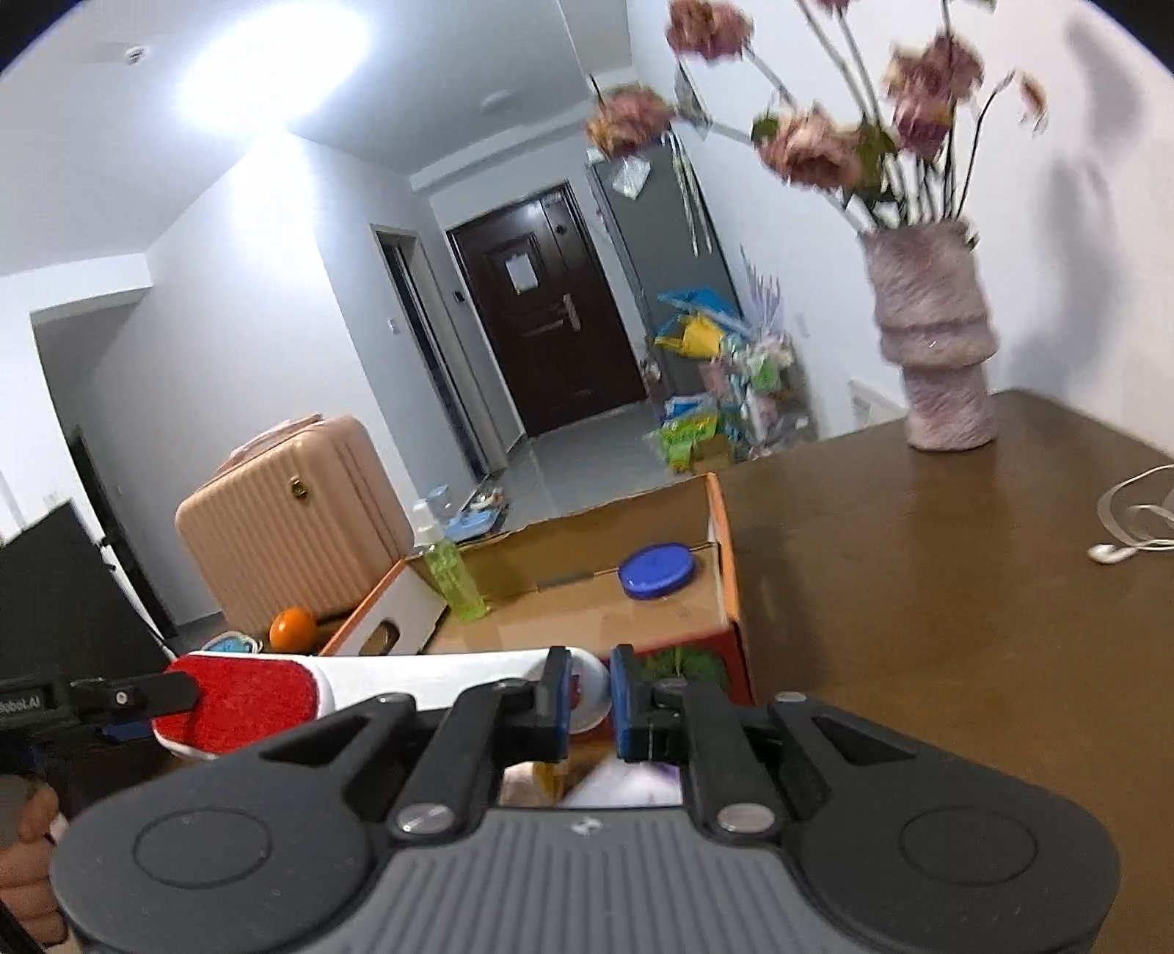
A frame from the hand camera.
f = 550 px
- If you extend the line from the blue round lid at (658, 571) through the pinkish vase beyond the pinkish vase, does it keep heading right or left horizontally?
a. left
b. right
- b. right
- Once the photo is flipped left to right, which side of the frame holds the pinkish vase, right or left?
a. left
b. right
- a. left
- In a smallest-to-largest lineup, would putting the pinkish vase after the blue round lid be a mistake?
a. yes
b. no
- b. no
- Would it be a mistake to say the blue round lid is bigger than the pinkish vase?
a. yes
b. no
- a. yes
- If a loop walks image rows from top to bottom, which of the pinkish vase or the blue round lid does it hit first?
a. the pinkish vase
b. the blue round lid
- a. the pinkish vase
